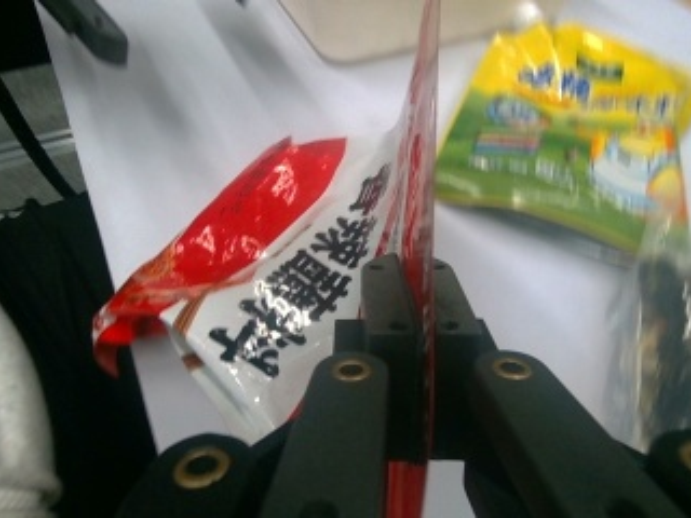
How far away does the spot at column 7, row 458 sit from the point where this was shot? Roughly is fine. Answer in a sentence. The distance between the lens and the spot at column 7, row 458 is 8 inches.
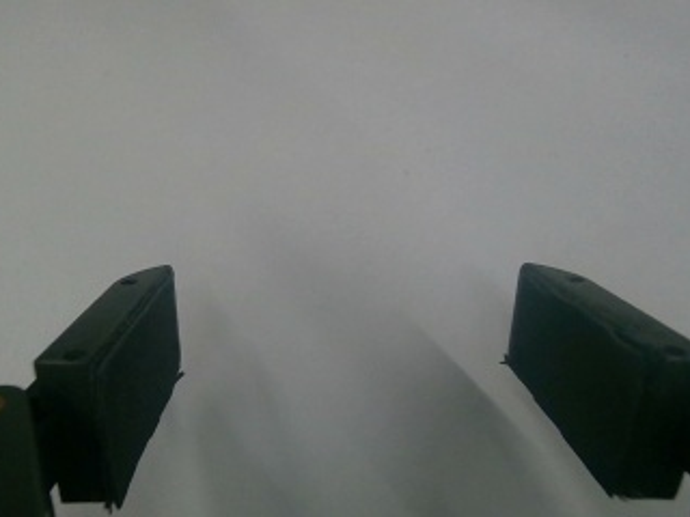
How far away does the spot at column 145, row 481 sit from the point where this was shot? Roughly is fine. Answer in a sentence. The distance between the lens and the spot at column 145, row 481 is 4 inches.
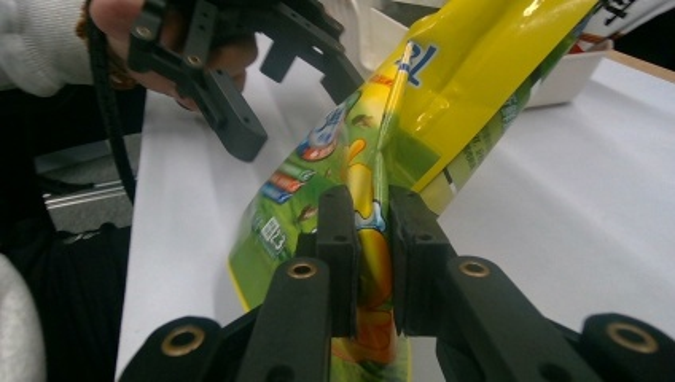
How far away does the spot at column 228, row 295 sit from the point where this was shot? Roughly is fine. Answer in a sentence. The distance between the lens and the spot at column 228, row 295 is 7 inches.
